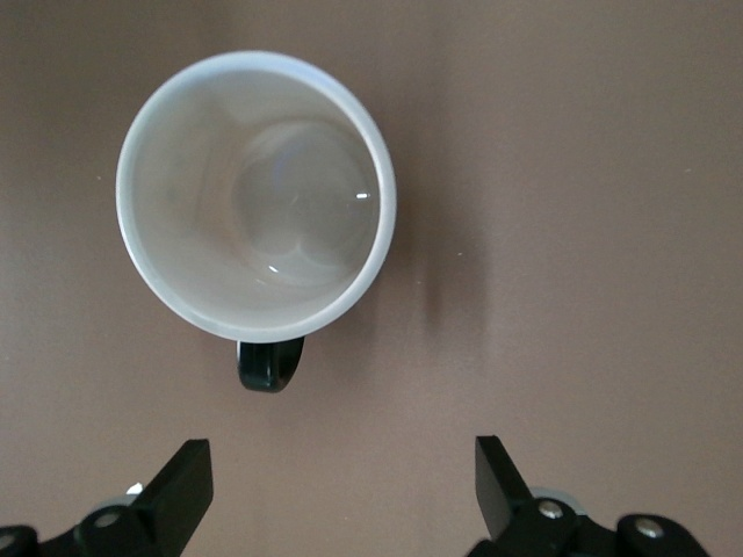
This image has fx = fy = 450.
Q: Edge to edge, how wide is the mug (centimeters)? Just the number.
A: 9.9
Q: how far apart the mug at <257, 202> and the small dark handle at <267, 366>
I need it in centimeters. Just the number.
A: 9.2
